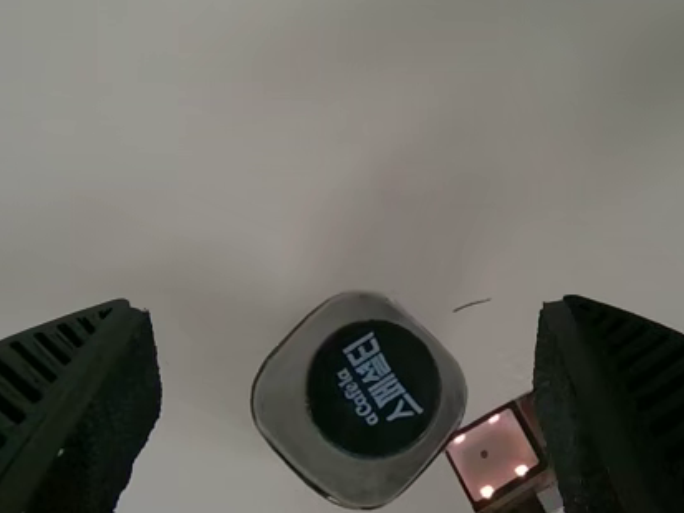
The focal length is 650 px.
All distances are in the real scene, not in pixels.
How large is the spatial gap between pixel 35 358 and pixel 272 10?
326mm

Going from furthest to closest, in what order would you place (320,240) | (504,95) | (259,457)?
(504,95), (320,240), (259,457)

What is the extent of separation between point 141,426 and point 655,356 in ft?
0.286

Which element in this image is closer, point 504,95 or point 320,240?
point 320,240

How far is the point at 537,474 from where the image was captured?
33.1 cm

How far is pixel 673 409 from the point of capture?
8.5 cm

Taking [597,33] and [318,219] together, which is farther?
[597,33]

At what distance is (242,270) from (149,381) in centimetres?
23.1

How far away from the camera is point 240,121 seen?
0.369m

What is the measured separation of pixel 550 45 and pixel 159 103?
236 millimetres

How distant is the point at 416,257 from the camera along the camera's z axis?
0.356 metres

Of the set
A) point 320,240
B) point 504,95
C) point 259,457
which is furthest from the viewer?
point 504,95

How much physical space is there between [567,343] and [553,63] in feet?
1.075

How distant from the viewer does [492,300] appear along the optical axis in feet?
1.154

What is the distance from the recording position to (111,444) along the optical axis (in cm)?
10.2

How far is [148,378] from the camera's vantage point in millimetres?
119

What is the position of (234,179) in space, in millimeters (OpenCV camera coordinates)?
(-59, -42, 361)

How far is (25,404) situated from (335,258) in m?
0.265

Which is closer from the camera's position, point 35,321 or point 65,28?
point 35,321

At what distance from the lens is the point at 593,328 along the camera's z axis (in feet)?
0.346

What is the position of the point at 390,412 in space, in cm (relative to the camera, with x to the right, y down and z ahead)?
(1.3, 4.2, 17.5)

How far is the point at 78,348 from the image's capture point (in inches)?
4.19

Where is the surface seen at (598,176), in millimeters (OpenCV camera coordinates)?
(152, -48, 372)
